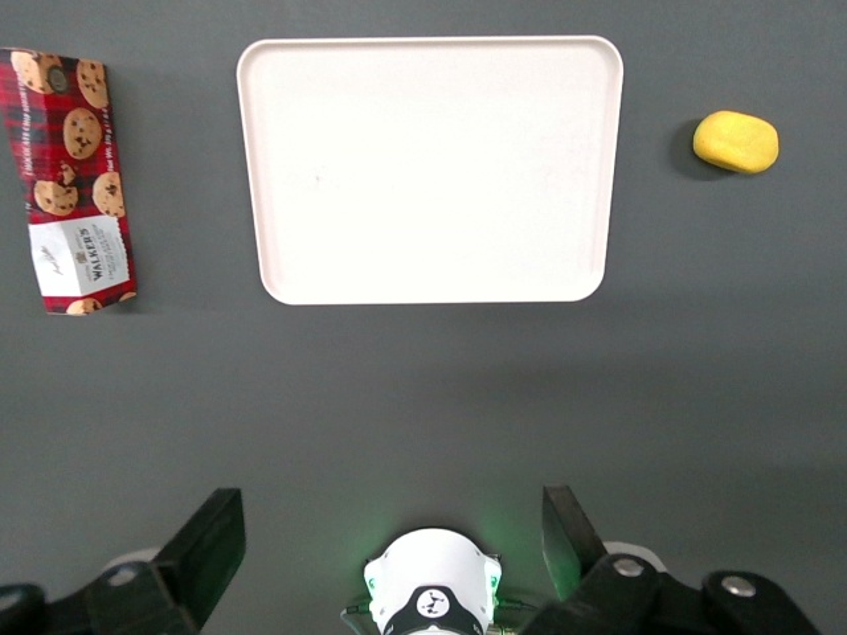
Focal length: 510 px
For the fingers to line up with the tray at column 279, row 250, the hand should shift 14.8 cm to the left.
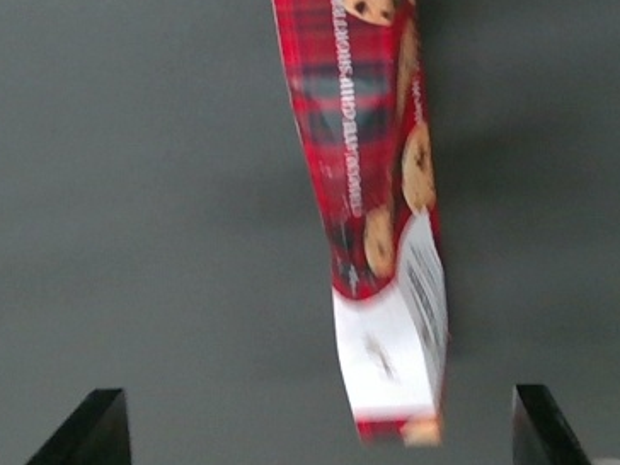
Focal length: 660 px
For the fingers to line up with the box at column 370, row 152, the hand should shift 1.5 cm to the right.
